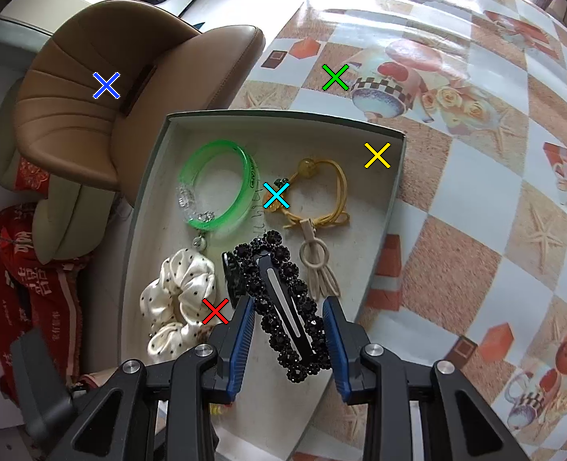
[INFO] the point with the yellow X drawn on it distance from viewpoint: 0.15m
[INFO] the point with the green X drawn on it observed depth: 0.18m
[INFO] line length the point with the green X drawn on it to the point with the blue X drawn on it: 0.75m
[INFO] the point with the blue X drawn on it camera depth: 0.51m
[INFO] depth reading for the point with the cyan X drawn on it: 0.17m
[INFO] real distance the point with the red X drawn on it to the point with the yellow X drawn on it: 0.17m
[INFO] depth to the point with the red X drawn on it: 0.19m
